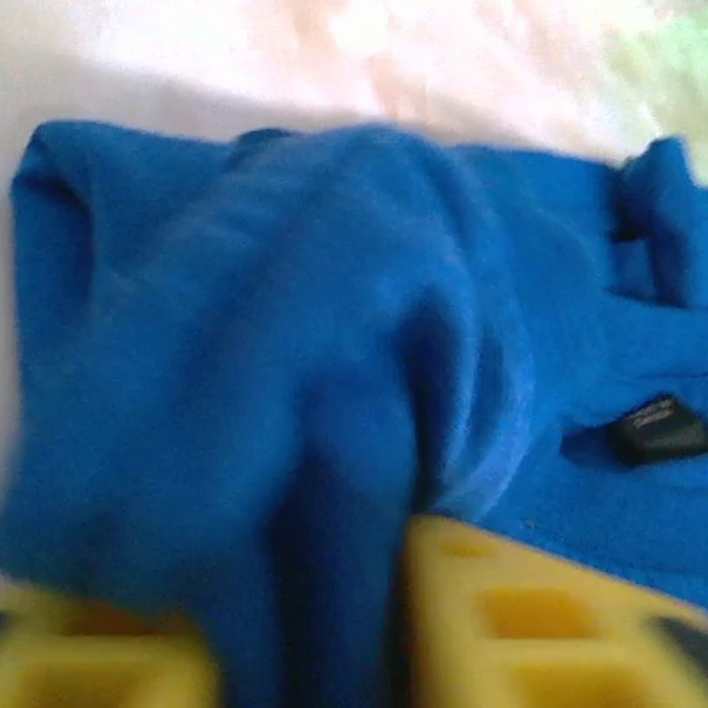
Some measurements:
Prompt: If someone looks at this photo as it is, which side, left or right, should they search for the small tag @ 664,431?
[1] left [2] right
Response: [2] right

Prompt: Bucketing x into two bins where bin 0 is the left half, which does the small tag @ 664,431 fall in, column 0 or column 1?
[1] column 1 [2] column 0
Response: [1] column 1

